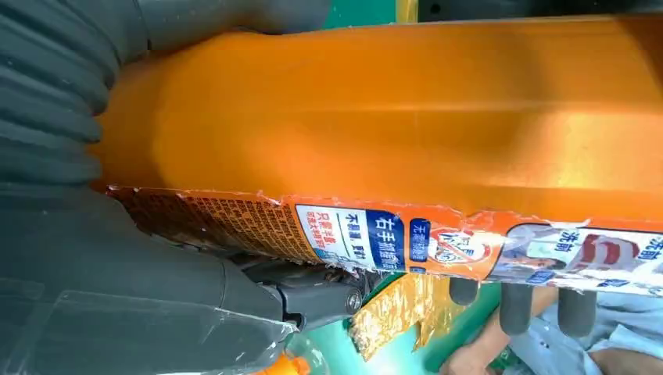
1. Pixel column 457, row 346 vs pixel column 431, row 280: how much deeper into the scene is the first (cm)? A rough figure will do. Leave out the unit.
19
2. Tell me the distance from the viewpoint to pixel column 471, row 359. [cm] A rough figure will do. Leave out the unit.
64
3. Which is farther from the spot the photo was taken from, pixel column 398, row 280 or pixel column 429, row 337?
pixel column 429, row 337
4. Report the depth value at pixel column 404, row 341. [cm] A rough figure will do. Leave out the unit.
50
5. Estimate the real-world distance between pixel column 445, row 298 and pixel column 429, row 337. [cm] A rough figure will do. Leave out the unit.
9
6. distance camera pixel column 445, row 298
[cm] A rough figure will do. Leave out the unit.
51
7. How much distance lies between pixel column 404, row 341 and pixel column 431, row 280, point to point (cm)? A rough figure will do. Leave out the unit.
11
